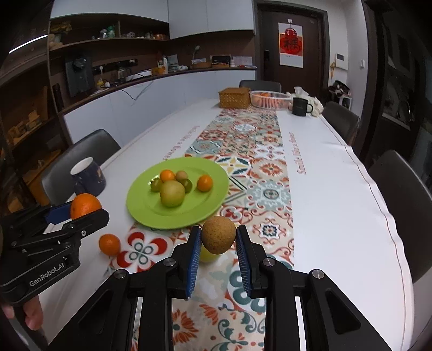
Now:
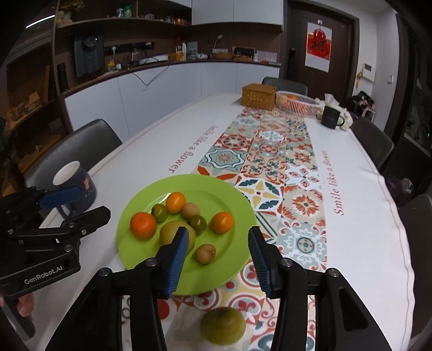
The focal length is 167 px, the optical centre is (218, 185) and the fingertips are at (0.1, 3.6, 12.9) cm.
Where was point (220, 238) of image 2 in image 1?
[203, 195]
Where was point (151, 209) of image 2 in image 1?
[150, 181]
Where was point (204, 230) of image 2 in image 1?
[191, 190]
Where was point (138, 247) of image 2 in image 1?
[143, 206]
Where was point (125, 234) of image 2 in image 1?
[133, 200]
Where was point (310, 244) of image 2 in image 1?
[275, 193]
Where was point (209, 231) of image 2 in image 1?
[196, 191]
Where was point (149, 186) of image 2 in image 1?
[148, 170]
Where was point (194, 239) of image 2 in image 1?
[183, 196]
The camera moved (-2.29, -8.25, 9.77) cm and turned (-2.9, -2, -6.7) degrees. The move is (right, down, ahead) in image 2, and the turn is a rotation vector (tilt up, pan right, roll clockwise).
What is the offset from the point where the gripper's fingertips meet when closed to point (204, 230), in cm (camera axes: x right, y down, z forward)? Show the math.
Same point in image 1: (191, 190)
Lens distortion: small
With the camera's turn undone = (191, 190) rotated by (2.9, 2, 6.7) degrees = (197, 179)
Shift in y = 179 - 230 = -51 px
Pixels from centre = 179 - 185 = -6 px
Depth = (focal length × move down - pixels from centre × move ahead) / shift = (167 × (-8.25) - (-6) × 9.77) / (-51) = (-1377.75 - (-58.62)) / (-51) = -1319.13 / (-51) = 25.9 cm
Right of the camera ≈ -2.2 cm
Down from the camera ≈ 7.2 cm
Offset = (right, down, depth) - fingertips = (-2.2, 7.2, 25.9) - (0.1, 3.6, 12.9) = (-2.3, 3.6, 13.0) cm
Would the fingertips close on that exact spot? no
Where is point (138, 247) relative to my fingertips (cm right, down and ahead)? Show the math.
Same point in image 1: (143, 206)
Lens distortion: too large to triangulate
Depth ≈ 21.6 cm
Right of the camera ≈ -11.9 cm
Down from the camera ≈ 9.2 cm
Offset = (right, down, depth) - fingertips = (-11.9, 9.2, 21.6) - (0.1, 3.6, 12.9) = (-12.0, 5.6, 8.7) cm
Would the fingertips close on that exact spot? no
